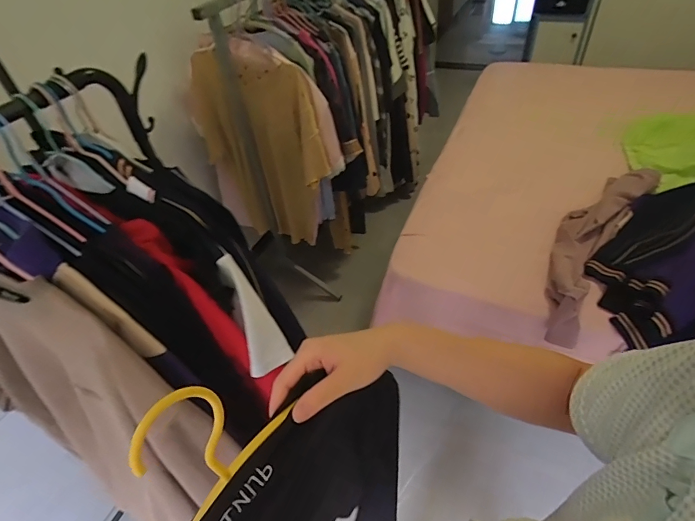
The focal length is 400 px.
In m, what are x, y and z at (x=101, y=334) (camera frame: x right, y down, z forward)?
(-0.278, 0.084, 0.453)

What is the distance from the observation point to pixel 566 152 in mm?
1323

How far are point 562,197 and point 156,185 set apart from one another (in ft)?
4.694

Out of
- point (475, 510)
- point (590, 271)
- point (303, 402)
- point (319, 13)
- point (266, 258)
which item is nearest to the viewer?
point (303, 402)

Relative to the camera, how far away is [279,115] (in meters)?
1.248

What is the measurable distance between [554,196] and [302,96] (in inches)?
39.23

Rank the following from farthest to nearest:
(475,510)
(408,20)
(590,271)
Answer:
(408,20)
(475,510)
(590,271)

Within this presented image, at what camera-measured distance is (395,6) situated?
1.797 m

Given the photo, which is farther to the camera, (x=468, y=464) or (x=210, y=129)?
(x=210, y=129)

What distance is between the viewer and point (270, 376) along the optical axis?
701 mm

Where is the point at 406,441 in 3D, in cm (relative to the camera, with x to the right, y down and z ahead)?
(18.1, 55.9, 123.2)

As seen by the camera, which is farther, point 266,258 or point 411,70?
point 411,70

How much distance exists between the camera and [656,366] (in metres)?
0.280

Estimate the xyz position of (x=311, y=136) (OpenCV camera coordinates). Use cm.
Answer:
(-11.3, -38.8, 125.2)

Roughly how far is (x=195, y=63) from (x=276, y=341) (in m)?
1.049

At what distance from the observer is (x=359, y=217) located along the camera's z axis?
2026mm

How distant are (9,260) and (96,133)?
23.8 centimetres

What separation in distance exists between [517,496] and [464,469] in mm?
168

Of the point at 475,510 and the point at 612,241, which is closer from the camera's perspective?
the point at 612,241

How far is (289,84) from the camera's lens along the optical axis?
116.5 cm

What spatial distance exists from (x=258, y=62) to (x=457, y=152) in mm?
767

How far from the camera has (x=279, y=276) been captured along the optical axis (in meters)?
1.775

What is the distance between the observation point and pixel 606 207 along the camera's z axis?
4.041 ft
